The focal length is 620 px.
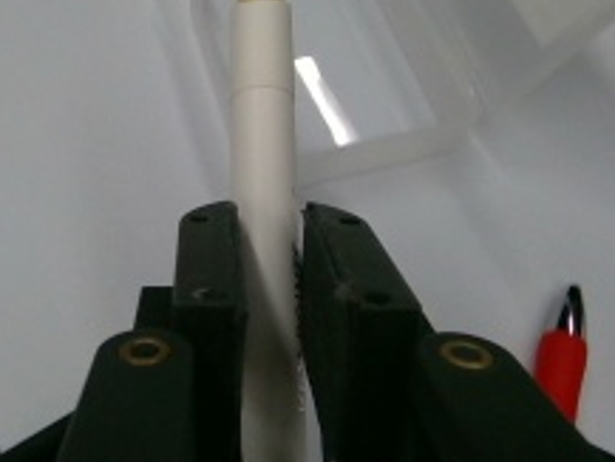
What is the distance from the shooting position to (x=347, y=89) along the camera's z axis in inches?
8.22

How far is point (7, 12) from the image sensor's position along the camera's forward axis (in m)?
0.20

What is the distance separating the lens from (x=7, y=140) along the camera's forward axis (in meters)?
0.18

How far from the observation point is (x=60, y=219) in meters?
0.17

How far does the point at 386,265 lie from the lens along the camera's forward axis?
82 mm

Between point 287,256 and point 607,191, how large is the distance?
0.15 meters

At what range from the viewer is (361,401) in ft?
0.24

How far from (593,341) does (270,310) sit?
12.8 centimetres

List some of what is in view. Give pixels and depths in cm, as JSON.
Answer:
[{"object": "case", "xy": [381, 26], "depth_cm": 22.3}, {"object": "white pen", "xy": [262, 123], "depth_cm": 9.4}]

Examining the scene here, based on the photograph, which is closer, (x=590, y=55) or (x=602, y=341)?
(x=602, y=341)

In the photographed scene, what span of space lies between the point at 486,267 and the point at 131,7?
146mm

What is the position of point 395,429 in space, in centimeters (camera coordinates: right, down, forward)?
(1.0, 2.3, 7.5)

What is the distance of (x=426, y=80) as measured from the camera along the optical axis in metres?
0.21

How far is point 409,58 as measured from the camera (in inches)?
8.59

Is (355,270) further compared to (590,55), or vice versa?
(590,55)

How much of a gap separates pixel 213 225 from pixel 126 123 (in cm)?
11.6

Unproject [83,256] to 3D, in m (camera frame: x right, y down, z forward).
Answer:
(-0.064, 0.007, 0.170)

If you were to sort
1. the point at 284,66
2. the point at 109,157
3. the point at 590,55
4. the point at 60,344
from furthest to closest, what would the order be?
the point at 590,55
the point at 109,157
the point at 60,344
the point at 284,66
